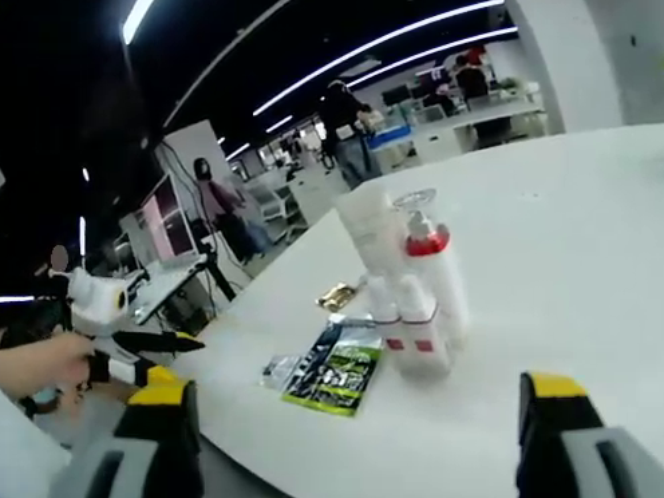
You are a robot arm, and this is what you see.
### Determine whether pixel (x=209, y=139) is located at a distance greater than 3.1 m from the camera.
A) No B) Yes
B) Yes

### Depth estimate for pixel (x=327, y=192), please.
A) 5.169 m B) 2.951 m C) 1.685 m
B) 2.951 m

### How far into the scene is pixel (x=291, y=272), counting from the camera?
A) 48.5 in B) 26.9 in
B) 26.9 in

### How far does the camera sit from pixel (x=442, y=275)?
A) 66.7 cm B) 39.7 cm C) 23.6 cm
C) 23.6 cm

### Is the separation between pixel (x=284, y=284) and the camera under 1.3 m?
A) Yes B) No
A) Yes

